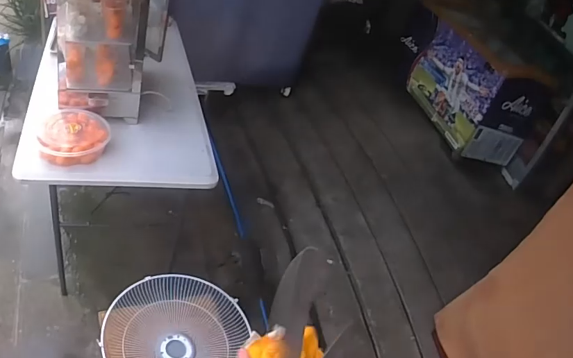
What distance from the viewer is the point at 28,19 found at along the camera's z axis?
218.5 centimetres

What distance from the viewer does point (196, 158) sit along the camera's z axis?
4.230ft

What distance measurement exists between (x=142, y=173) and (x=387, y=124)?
2095 millimetres

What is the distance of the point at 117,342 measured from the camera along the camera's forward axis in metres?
1.011

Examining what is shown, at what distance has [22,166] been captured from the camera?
1.019 meters

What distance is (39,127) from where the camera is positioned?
3.657 ft

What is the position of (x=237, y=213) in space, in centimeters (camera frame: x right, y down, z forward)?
(-24.3, 17.0, 208.0)

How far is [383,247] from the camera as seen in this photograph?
208.7 centimetres

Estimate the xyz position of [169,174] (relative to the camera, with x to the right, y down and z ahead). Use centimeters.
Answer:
(-33.7, -1.3, 120.4)

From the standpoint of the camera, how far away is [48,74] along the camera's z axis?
1.355 meters

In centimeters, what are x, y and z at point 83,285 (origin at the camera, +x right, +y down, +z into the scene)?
(-82.1, 43.6, 156.1)

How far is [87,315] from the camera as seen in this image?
1463mm

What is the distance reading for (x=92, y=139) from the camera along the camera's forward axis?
1119 millimetres
